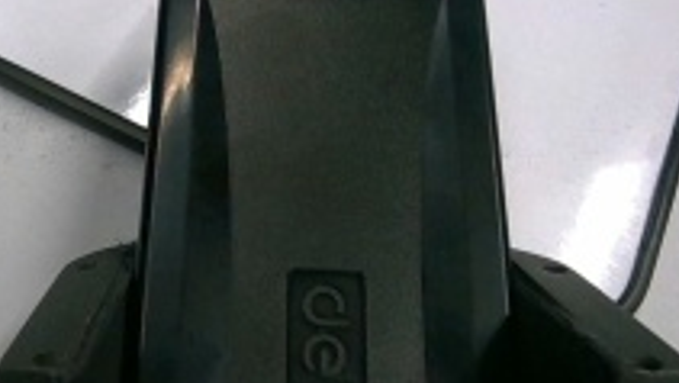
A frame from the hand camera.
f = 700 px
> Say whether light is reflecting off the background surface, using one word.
Yes
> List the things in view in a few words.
Dark lettered object, black gripper parts, dark lines, white surface.
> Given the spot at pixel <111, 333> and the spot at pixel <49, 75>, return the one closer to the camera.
spot at pixel <111, 333>
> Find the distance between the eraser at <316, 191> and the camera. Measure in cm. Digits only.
8.6
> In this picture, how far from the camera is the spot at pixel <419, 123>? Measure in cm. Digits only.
9.2
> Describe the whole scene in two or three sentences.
A dark object with glossy sides and a matte middle fills the center of the view, with the raised letters "de" visible sideways near the bottom. Black gripper parts show at the lower left and lower right. Behind them is a shiny white surface with a dark line on each side.
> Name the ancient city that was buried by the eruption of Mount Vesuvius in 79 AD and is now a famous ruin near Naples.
The city was Pompeii.
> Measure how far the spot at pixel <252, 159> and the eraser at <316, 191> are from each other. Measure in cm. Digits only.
0.9
